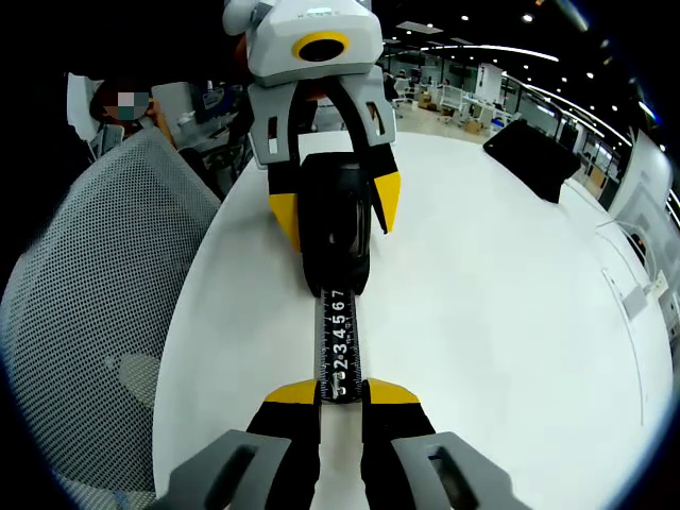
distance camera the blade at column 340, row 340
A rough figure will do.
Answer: The camera is separated from the blade at column 340, row 340 by 13 centimetres.
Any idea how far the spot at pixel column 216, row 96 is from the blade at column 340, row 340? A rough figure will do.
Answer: The distance separating the spot at pixel column 216, row 96 and the blade at column 340, row 340 is roughly 287 centimetres.
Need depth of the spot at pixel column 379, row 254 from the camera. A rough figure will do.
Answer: Seen from the camera, the spot at pixel column 379, row 254 lies at a depth of 19 centimetres.
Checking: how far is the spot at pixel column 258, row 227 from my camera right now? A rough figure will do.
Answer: In this image, the depth of the spot at pixel column 258, row 227 is roughly 22 centimetres.
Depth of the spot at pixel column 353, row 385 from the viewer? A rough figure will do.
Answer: The distance between the lens and the spot at pixel column 353, row 385 is 11 centimetres.
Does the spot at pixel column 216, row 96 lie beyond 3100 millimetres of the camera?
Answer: no
